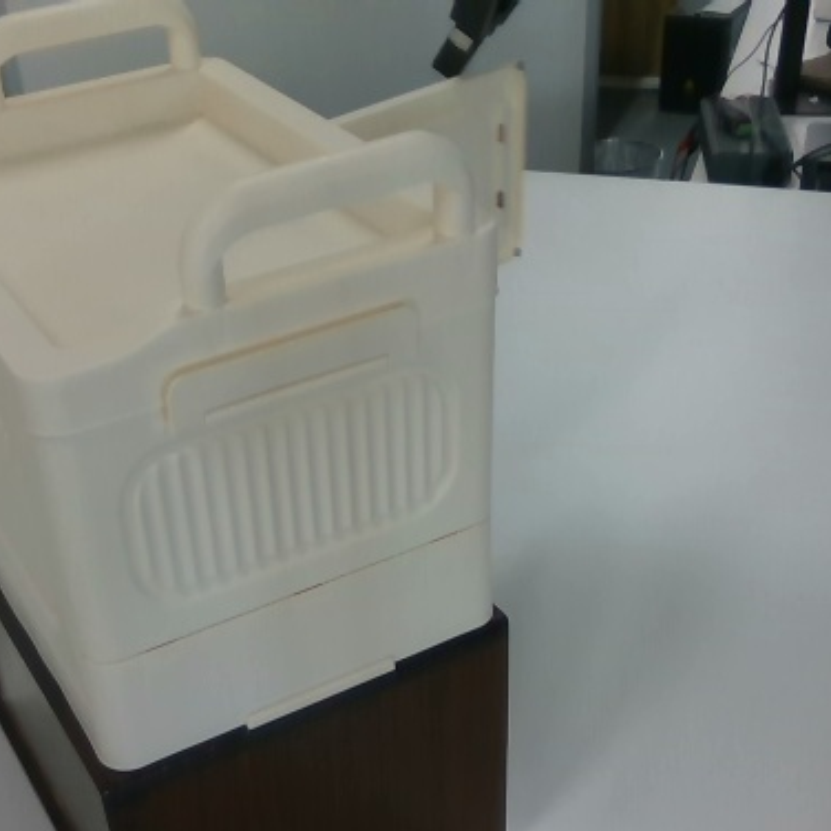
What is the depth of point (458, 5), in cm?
96.1
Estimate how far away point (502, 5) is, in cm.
97.3
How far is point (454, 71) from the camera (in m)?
1.020
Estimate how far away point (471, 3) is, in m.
0.950
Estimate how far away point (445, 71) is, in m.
1.023
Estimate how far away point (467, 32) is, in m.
0.992
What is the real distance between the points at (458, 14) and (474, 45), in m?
0.039
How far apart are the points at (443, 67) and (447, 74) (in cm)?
0.8
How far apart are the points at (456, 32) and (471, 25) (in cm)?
2.6
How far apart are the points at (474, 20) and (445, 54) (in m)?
0.041
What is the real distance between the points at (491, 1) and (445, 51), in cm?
8.0
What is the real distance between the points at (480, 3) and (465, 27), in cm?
3.3
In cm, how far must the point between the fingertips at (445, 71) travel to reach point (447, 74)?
0.8
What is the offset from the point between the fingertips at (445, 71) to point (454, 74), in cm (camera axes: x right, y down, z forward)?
0.6, 0.5, -0.9
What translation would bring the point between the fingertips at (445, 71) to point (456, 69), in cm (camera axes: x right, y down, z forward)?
0.7, 0.2, -1.1
